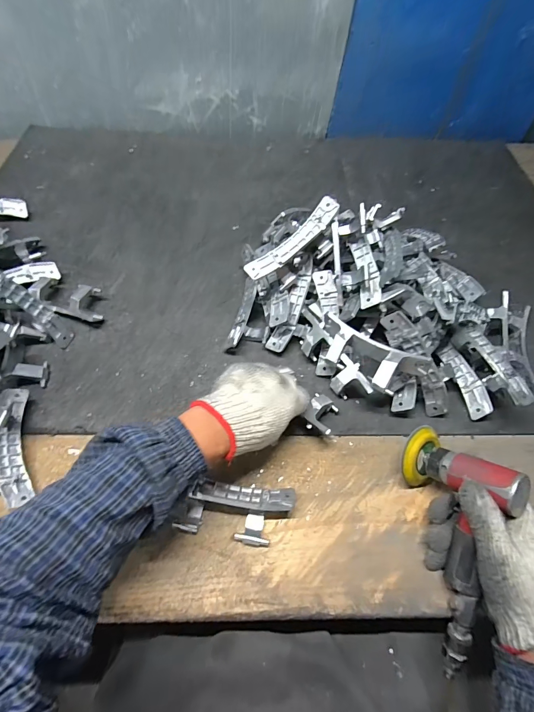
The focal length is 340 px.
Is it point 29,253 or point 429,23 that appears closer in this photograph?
point 29,253

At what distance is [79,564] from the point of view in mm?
251

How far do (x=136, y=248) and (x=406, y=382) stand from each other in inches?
21.05

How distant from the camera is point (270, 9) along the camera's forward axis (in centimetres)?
72.7

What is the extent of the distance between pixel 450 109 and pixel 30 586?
1208 mm

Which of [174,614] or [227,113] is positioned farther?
[227,113]

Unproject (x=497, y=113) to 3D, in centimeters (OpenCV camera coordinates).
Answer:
(60.6, -63.7, 90.4)

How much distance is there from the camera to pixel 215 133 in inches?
36.20

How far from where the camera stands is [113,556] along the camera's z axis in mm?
274

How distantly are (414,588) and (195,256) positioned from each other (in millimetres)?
593

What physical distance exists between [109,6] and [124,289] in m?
0.61

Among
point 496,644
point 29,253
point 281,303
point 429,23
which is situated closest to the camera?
point 496,644

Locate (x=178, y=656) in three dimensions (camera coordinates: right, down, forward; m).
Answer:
(-0.099, 0.335, 0.385)

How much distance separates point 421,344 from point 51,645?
463mm

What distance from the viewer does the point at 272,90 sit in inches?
33.55

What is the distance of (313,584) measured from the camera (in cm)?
37.3

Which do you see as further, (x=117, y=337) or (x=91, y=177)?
(x=91, y=177)

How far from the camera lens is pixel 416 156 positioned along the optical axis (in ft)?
2.84

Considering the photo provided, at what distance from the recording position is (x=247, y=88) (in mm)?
847

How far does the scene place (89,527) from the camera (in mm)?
260

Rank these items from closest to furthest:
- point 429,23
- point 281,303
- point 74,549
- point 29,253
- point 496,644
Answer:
point 74,549 < point 496,644 < point 281,303 < point 29,253 < point 429,23

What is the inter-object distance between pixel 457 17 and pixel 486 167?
12.40 inches

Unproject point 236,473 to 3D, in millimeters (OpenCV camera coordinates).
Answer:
(-38, 148, 434)
